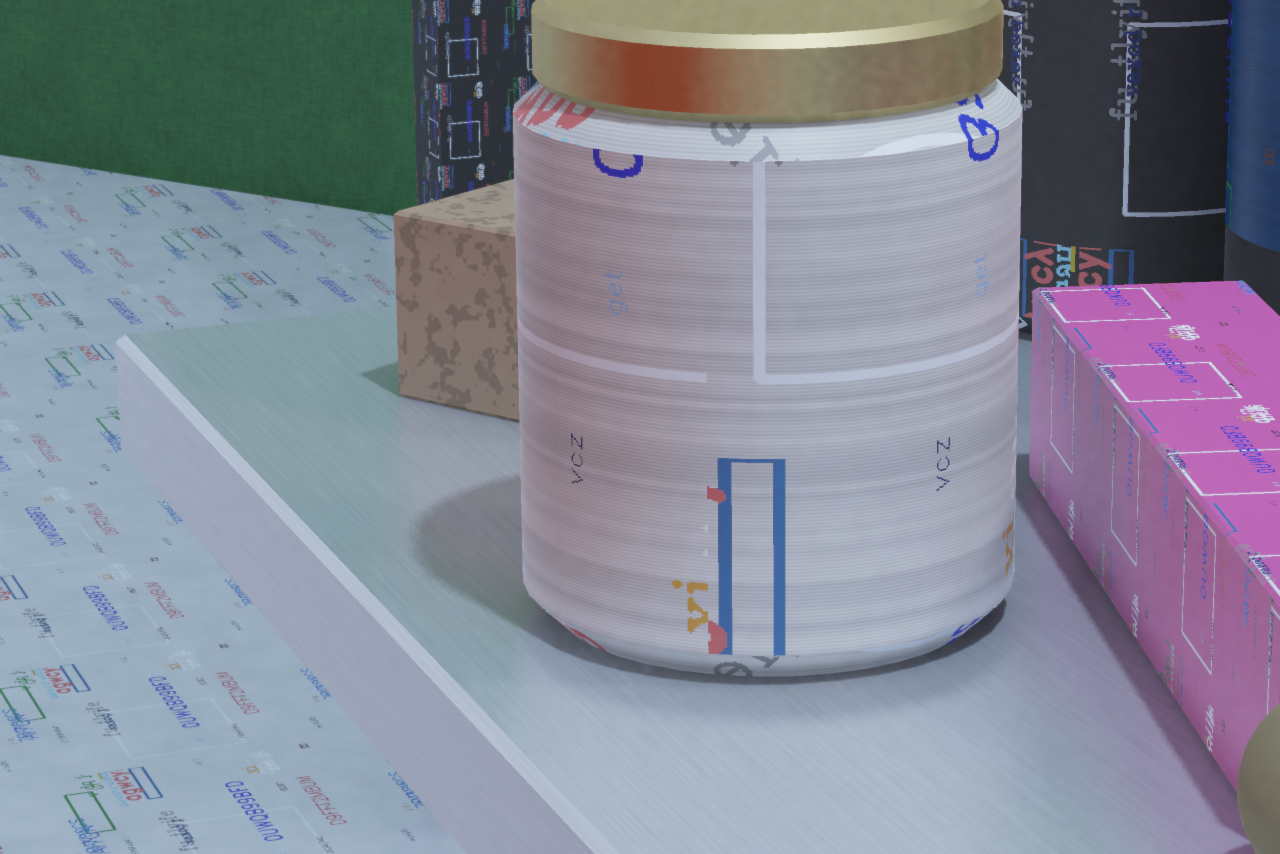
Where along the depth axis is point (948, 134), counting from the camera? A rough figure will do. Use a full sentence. Looking through the camera, point (948, 134) is about 63 centimeters away.
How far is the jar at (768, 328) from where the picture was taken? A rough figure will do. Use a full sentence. The jar at (768, 328) lies at roughly 62 centimeters from the camera.
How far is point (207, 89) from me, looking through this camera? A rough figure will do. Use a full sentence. The range from the camera to point (207, 89) is 460 centimeters.
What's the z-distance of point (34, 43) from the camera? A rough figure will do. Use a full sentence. From the look of it, point (34, 43) is 475 centimeters from the camera.
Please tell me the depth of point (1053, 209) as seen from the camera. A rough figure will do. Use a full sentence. The image puts point (1053, 209) at a depth of 84 centimeters.
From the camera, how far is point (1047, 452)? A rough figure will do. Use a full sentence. Relative to the camera, point (1047, 452) sits at a depth of 73 centimeters.
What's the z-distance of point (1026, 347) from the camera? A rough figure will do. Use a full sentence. The camera is separated from point (1026, 347) by 85 centimeters.
